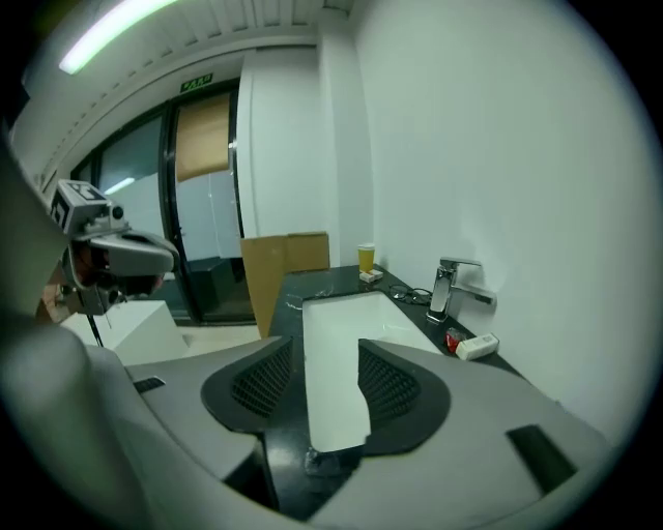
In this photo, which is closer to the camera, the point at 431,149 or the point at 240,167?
the point at 431,149

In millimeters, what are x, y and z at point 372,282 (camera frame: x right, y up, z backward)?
(187, -81, -633)

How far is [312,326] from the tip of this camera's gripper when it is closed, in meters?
0.331

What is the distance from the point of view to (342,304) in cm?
52.6

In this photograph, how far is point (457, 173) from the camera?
31.9 centimetres

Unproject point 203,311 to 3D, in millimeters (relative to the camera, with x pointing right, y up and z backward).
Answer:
(-1442, -565, -1499)

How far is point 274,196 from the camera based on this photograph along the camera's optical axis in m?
1.007

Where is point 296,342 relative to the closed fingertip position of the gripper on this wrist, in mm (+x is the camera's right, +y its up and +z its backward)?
(-65, -135, -236)

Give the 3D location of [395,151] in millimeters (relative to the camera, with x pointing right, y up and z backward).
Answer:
(287, 471, -549)

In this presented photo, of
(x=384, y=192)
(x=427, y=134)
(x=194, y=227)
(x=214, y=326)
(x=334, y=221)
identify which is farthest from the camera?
(x=214, y=326)

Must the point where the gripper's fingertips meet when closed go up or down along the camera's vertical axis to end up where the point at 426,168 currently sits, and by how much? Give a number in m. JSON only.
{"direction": "up", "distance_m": 0.368}

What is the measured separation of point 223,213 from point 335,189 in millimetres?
1101

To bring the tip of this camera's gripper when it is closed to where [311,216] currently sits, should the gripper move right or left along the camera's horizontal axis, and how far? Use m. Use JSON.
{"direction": "left", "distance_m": 0.109}

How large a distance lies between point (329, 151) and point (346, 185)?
0.835ft

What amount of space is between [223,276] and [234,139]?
1330 millimetres

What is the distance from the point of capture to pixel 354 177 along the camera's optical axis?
74.3cm

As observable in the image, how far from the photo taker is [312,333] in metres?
0.382

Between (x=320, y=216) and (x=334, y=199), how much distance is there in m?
0.291

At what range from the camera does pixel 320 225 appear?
44.20 inches

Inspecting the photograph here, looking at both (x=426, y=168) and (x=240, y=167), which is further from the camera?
(x=240, y=167)

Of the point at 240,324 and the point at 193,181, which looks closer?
the point at 193,181

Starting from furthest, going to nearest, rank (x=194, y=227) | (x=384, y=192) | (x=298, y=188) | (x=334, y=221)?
(x=194, y=227)
(x=298, y=188)
(x=334, y=221)
(x=384, y=192)

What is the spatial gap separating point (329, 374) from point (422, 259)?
477 mm

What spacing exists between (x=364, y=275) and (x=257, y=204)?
86.9 centimetres

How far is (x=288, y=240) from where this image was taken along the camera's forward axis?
1076 millimetres

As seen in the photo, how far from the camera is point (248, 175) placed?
3.042ft

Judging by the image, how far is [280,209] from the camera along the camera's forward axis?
104.2 cm
